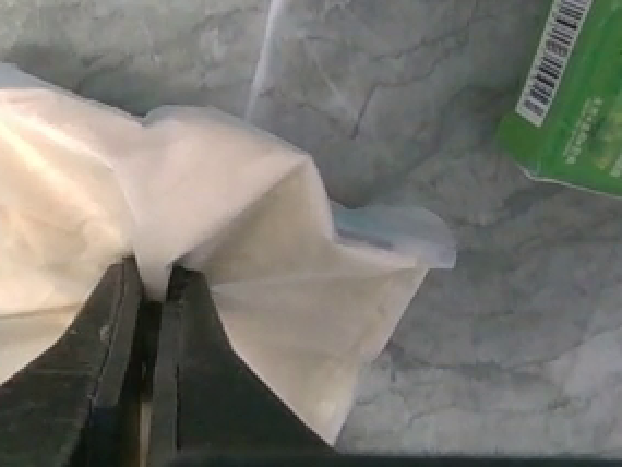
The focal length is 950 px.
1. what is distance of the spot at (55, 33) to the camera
Roughly 142mm
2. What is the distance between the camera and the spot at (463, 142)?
Roughly 154mm
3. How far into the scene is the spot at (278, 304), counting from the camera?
Roughly 147mm
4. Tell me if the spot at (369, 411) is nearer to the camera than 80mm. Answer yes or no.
No
